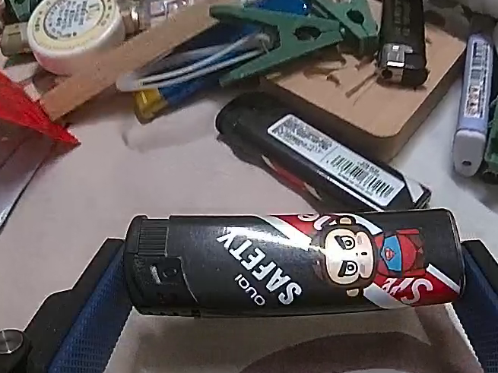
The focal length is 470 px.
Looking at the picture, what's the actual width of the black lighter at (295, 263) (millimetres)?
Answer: Roughly 24mm.
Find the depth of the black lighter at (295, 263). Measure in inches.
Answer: I'd say 3.9in.
